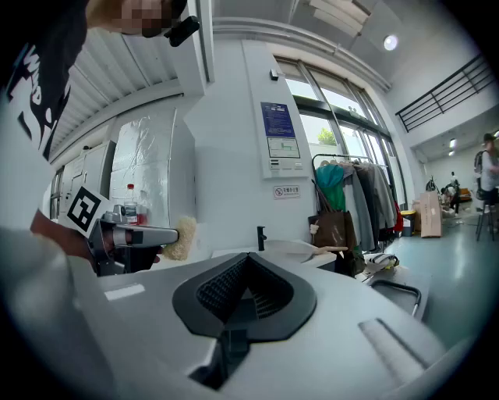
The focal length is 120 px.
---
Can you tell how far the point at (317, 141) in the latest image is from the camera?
60.2 in

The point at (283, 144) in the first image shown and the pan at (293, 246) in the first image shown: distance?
34.7 in

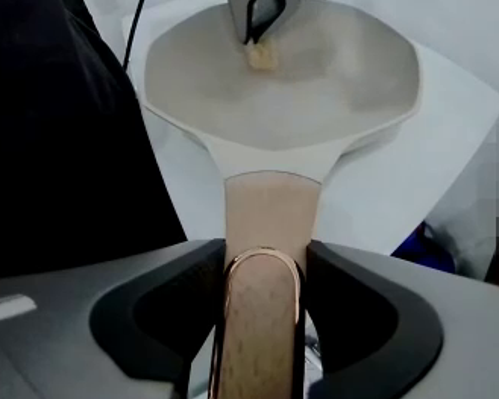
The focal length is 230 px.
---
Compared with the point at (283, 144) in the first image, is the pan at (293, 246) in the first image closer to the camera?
yep

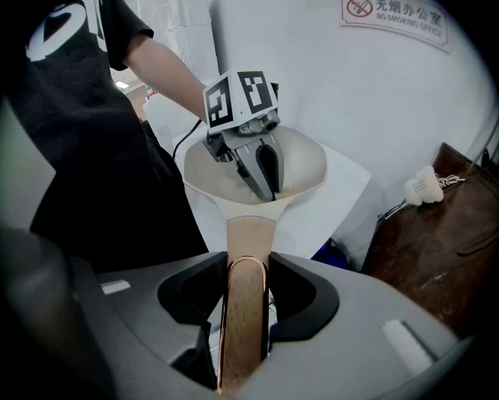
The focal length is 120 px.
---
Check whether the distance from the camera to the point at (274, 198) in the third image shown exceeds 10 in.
nope

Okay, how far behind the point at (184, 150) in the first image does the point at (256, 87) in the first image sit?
17.2 in

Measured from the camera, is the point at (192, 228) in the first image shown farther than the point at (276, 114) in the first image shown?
nope

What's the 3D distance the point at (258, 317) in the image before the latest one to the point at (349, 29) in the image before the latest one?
13.4 in

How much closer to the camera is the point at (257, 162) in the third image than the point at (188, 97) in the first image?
33.2 in

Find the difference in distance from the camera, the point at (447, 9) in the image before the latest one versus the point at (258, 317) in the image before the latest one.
3.4 in

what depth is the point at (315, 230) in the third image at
6.6 in

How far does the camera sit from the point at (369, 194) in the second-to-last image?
7.0 in

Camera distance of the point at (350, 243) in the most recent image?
13.0 in

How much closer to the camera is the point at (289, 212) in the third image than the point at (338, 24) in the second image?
2.0 in

